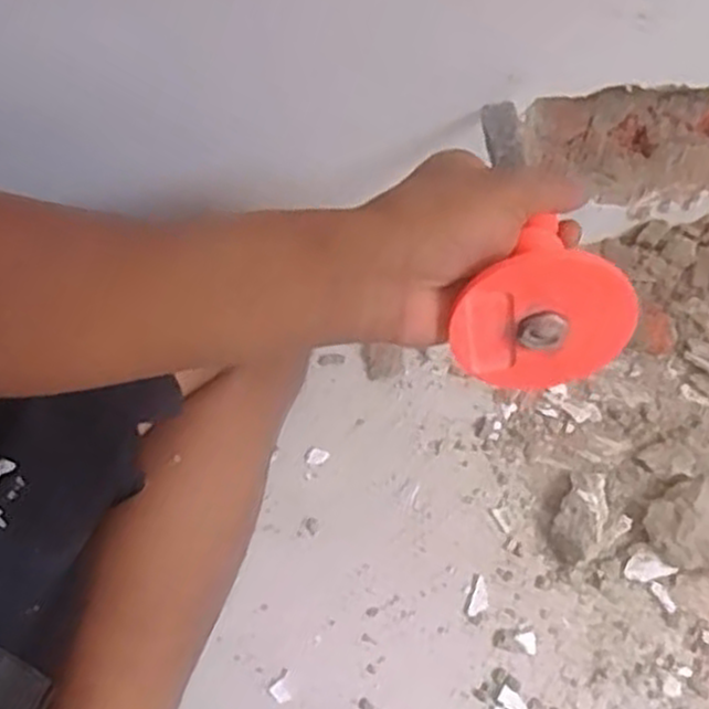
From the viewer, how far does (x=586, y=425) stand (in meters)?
0.597

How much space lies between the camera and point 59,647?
445 mm

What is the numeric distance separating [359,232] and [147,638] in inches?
10.61

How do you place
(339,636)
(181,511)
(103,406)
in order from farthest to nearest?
1. (339,636)
2. (181,511)
3. (103,406)

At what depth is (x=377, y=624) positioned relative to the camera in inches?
21.35

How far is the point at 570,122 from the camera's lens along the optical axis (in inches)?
22.51

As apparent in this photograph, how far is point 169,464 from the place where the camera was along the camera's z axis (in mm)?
475

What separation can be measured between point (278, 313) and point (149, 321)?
0.055 m

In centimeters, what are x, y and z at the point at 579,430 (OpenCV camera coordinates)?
(15.6, 5.2, 59.5)

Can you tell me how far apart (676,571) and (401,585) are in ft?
0.585

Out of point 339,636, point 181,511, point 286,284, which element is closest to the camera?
point 286,284

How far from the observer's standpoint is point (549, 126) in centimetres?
56.7

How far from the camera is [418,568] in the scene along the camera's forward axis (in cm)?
55.7

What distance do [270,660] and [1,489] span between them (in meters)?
0.206

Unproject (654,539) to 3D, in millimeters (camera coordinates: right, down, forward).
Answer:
(194, 120, 556)

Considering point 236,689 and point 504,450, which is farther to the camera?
point 504,450

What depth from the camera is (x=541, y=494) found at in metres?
0.578

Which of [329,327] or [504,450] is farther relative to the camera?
[504,450]

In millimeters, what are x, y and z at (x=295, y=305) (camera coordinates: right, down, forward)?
(-24, -20, 356)

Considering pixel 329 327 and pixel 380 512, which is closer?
pixel 329 327

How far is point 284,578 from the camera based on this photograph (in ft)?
1.814

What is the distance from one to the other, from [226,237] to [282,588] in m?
0.279

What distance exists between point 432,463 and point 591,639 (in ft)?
0.492
